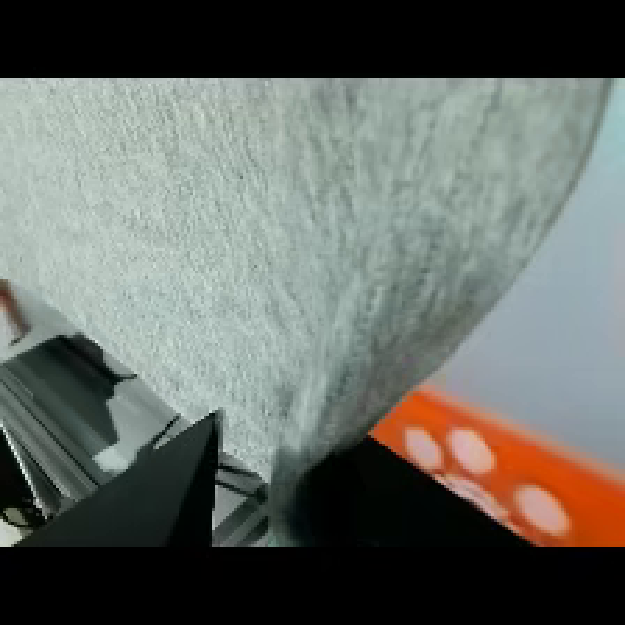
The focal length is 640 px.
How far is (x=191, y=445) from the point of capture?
16.7cm

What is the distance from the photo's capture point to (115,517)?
0.418 ft

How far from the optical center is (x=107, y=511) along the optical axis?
129mm

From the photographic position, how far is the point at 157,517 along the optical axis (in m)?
0.129

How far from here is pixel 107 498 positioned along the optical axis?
13.6 centimetres

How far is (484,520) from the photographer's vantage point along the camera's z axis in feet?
0.462
